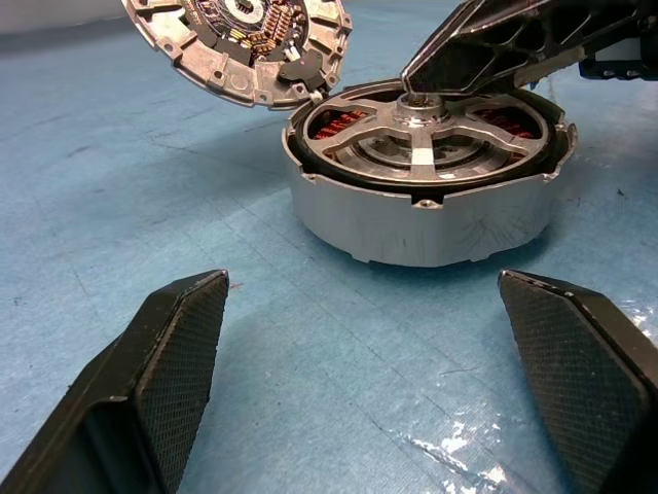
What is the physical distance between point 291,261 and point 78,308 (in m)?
0.070

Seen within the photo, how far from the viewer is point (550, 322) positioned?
8.0 centimetres

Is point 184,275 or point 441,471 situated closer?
point 441,471

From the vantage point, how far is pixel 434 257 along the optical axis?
11.6 cm

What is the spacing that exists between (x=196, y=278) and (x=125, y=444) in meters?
0.041

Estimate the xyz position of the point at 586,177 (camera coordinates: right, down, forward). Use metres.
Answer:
(0.107, -0.031, 0.164)

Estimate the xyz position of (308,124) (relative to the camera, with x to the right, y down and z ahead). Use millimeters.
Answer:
(-6, -45, 142)

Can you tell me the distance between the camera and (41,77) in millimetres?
347

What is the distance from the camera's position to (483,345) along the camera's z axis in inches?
4.25

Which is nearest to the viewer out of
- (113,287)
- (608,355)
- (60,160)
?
(608,355)

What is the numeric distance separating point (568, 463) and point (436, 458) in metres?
0.025

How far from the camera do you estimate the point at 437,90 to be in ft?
0.417

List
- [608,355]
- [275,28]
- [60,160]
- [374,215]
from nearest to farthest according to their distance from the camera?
[608,355] < [374,215] < [275,28] < [60,160]

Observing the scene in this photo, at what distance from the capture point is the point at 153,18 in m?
0.136

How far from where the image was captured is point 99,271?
0.144 m

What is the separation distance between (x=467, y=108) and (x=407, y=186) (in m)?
0.053

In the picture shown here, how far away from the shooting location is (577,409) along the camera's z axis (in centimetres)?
7.2

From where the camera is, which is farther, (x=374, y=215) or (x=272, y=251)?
(x=272, y=251)

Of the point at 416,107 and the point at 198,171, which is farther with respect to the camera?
the point at 198,171

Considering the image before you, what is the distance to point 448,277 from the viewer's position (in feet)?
0.420

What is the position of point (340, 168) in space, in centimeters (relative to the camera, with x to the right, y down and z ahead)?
(0.4, -2.5, 11.9)

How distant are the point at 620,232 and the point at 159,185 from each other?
0.611ft
